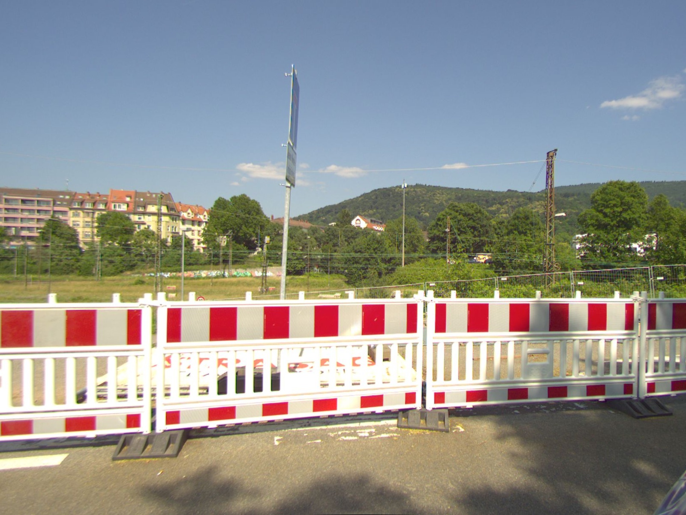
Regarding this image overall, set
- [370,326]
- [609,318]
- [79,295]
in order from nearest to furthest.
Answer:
[609,318]
[370,326]
[79,295]

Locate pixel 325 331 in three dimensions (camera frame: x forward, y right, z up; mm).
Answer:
(21339, -876, -3524)

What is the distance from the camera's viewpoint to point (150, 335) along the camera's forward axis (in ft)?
88.7

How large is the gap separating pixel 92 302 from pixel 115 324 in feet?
122

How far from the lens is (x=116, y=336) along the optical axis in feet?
89.8

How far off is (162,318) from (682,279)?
31564 millimetres

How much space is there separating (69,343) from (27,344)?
3258 millimetres

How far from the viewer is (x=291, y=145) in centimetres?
353

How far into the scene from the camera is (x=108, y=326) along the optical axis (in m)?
28.1

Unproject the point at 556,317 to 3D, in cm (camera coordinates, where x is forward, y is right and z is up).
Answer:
(1861, 956, -258)

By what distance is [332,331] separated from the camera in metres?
21.2

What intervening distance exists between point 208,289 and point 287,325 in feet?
183

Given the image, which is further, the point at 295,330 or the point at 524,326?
the point at 295,330

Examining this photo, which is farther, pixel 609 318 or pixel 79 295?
pixel 79 295

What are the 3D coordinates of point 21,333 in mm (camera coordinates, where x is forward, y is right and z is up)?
(29448, -21308, -4852)

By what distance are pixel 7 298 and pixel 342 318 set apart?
60130 millimetres

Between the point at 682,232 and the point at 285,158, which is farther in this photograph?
the point at 682,232

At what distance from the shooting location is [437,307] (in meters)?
25.2

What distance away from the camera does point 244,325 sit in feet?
85.2

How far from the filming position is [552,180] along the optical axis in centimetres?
3353

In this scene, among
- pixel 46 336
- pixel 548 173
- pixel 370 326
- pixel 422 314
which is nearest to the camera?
pixel 370 326

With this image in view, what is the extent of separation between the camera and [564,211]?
32.5m

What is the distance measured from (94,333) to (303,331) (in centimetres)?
1511
